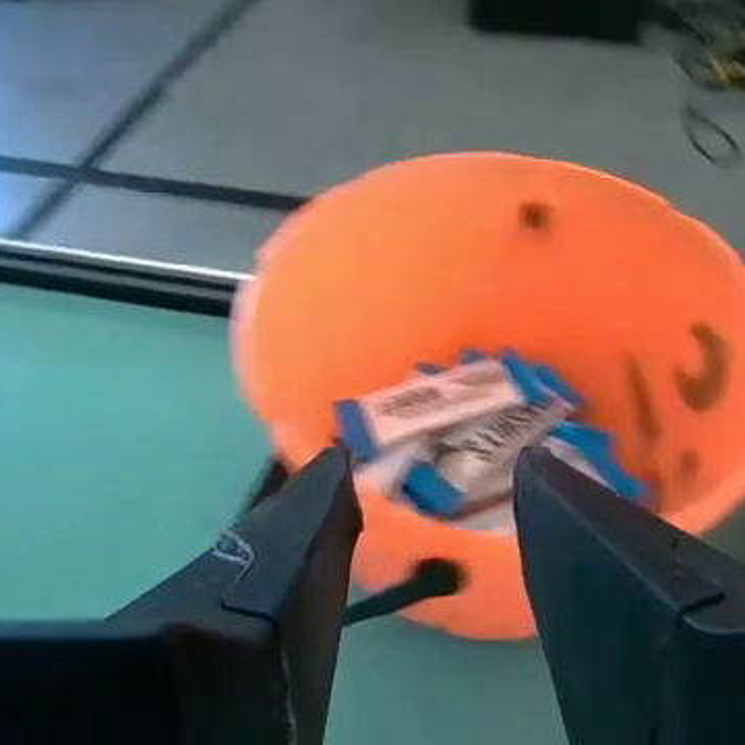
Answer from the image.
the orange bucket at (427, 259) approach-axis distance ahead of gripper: 20 cm
